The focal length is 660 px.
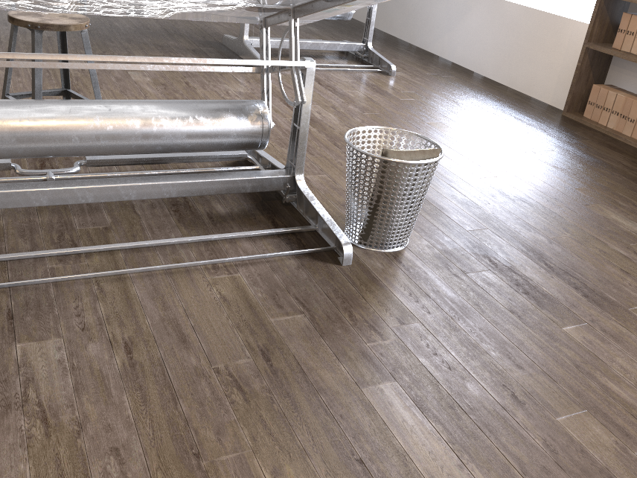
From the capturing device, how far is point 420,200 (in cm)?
231

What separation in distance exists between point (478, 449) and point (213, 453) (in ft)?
2.01

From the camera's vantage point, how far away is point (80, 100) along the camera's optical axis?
2274 mm

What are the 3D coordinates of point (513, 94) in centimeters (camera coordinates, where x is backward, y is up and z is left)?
(-486, 108, -145)

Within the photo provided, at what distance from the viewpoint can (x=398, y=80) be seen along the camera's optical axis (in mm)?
4746

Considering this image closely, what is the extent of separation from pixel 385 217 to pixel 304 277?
369 millimetres

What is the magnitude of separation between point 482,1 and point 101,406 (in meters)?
4.73

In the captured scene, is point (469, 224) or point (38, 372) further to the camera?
point (469, 224)

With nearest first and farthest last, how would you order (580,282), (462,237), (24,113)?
1. (24,113)
2. (580,282)
3. (462,237)

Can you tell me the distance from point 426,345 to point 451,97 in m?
2.98

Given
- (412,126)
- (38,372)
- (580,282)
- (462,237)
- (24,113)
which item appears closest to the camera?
(38,372)

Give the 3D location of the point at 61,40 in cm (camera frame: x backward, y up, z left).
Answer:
(-290, 88, 114)

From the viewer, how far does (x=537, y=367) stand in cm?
187

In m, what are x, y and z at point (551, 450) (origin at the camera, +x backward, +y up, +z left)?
(-1.58, -0.50, -0.55)

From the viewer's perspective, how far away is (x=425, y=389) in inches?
67.5

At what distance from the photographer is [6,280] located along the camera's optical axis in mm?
1901

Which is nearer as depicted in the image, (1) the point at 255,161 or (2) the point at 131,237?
(2) the point at 131,237

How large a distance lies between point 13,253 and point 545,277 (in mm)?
1768

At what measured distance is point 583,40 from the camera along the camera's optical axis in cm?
440

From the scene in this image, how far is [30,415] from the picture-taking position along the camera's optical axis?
1465mm

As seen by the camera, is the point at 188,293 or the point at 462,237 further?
the point at 462,237

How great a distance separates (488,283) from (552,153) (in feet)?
5.63

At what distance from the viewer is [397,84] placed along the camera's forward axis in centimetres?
464
